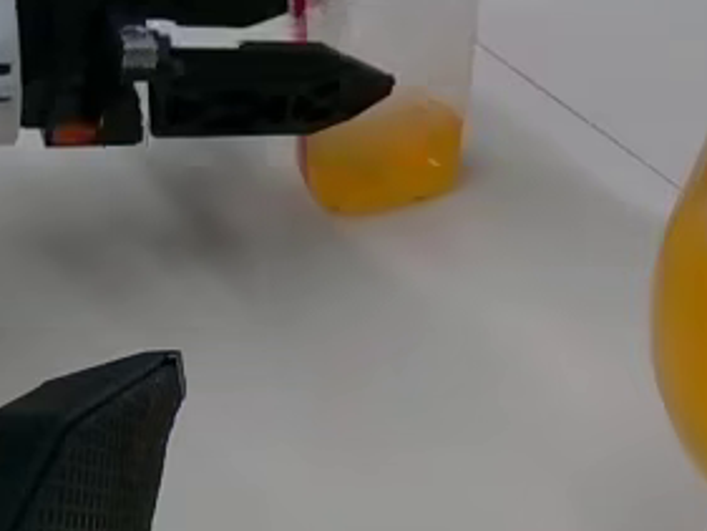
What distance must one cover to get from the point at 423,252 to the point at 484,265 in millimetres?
21

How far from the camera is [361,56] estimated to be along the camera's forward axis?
0.311 metres

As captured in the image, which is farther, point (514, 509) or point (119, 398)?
point (514, 509)

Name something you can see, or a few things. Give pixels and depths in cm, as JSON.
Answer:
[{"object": "little orange drink", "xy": [383, 152], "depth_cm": 33.4}]

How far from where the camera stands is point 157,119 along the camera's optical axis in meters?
0.279

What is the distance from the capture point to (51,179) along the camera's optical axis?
1.162 feet

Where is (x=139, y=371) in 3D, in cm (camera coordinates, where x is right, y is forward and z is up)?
(-2.0, 9.3, -1.0)

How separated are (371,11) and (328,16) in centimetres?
1.4

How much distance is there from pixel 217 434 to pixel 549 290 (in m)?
0.118

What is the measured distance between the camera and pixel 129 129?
0.287 meters

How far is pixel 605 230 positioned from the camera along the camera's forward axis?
34.5cm

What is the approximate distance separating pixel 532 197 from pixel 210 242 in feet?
0.381

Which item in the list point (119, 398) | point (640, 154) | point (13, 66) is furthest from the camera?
point (640, 154)

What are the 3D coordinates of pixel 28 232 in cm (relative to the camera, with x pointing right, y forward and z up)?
(-10.7, 33.5, 1.1)

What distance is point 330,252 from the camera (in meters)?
0.333

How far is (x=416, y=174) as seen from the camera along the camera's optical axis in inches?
13.58

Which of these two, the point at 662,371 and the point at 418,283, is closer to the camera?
the point at 662,371

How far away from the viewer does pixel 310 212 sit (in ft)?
1.141
